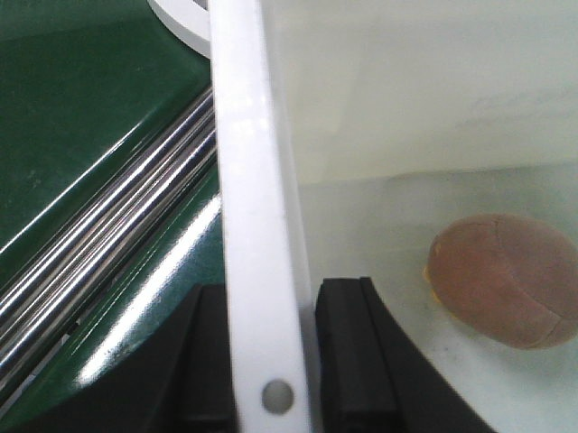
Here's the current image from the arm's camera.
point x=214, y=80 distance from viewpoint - 11.2cm
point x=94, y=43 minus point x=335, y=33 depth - 41.5cm
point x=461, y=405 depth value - 6.9cm
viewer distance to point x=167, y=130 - 54.5cm
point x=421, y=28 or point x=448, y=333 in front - point x=421, y=28
